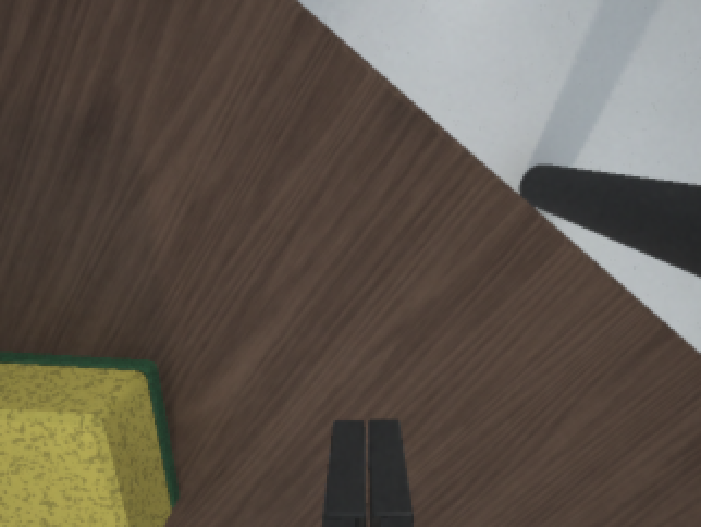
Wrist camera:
> The spot at 27,203 and the spot at 236,497: which of them is farther from the lens?
the spot at 236,497
> What is the distance between the spot at 27,203 and the spot at 264,347, measured point to point?
about 7.8 centimetres
> Tell me the distance between the camera and the spot at 425,349.
about 12.8 centimetres
